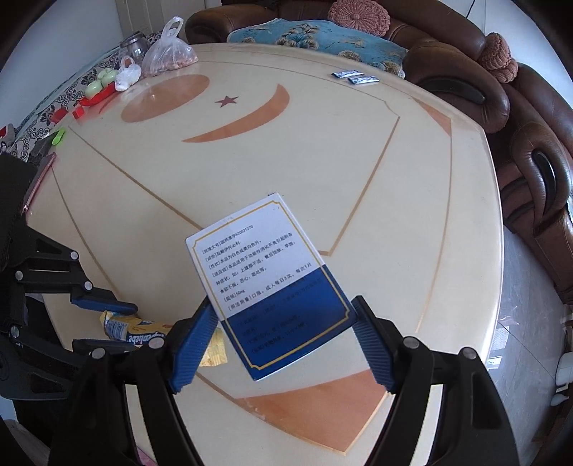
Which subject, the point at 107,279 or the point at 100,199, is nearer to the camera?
the point at 107,279

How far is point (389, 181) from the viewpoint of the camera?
0.760ft

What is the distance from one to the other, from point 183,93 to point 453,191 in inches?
19.62

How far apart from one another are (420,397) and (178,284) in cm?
19.2

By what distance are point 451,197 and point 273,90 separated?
0.33 meters

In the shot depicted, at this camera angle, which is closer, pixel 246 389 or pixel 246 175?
pixel 246 389

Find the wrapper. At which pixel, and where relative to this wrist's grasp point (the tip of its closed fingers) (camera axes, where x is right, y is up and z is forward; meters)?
(136, 330), offset (-0.105, -0.026, -0.007)

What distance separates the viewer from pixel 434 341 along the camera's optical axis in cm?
15.5

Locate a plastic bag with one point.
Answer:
[168, 50]

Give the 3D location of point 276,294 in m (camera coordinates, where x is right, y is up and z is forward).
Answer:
(-0.003, -0.025, 0.105)

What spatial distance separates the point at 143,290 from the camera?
0.17m

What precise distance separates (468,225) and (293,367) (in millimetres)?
265

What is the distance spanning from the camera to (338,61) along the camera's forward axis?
41.4 centimetres

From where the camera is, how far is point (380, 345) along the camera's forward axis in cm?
7.5

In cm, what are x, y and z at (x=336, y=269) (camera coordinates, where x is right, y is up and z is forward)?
(4.6, -2.4, 18.7)

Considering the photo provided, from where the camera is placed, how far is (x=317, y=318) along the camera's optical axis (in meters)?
0.10

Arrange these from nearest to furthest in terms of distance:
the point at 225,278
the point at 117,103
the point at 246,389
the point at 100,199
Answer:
the point at 225,278 < the point at 246,389 < the point at 100,199 < the point at 117,103

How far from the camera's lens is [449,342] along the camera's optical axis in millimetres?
153

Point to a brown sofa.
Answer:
(501, 108)

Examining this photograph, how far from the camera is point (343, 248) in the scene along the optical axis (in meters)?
0.20
